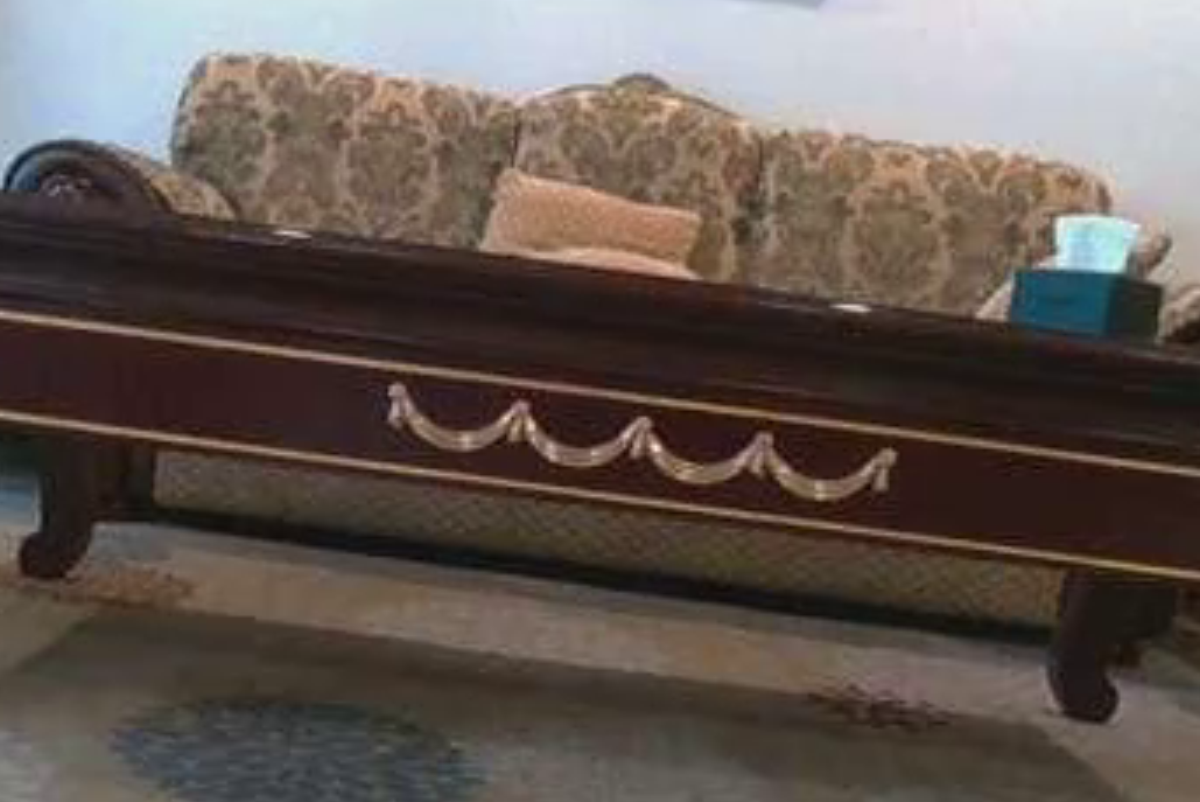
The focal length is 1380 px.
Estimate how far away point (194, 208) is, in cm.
260.7
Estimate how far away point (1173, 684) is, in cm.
229.6
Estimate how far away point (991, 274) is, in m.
2.90
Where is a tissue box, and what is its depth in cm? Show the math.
Pixel: (1075, 302)
Opposite edges: (1011, 293), (1161, 312)
Span in pixels = sqrt((1161 - 1011)^2 + (312 - 293)^2) = 151 px
Physical span ≈ 16.6 cm
Distance from the camera = focal length * physical span / span in pixels = 1380 * 16.6 / 151 = 151.7 cm
